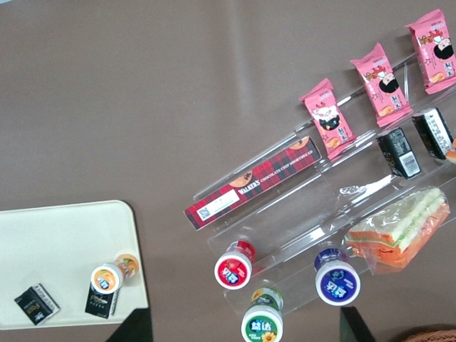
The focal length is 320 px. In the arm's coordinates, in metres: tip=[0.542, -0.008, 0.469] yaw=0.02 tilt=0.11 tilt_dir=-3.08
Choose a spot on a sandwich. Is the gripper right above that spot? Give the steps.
Sandwich: at (390, 236)
Going straight down, the gripper lands at: (291, 195)
Error right in the picture ≈ 0.122 m
Error up in the picture ≈ -0.017 m
Picture right, in the arm's axes = (cos(yaw), sin(yaw)) = (cos(0.02), sin(0.02)) = (1.000, 0.020)
Picture up, in the arm's axes = (-sin(yaw), cos(yaw)) = (-0.020, 1.000)
Move = error right × picture right + error up × picture up = 0.122 × (1.000, 0.020) + (-0.017) × (-0.020, 1.000) = (0.122, -0.015) m
New position = tip + move = (0.542, -0.008) + (0.122, -0.015) = (0.664, -0.023) m
Length of the move = √(0.122² + (-0.015)²) = 0.123 m
Lined up (within 0.02 m)? 0.123 ≥ 0.02, so no
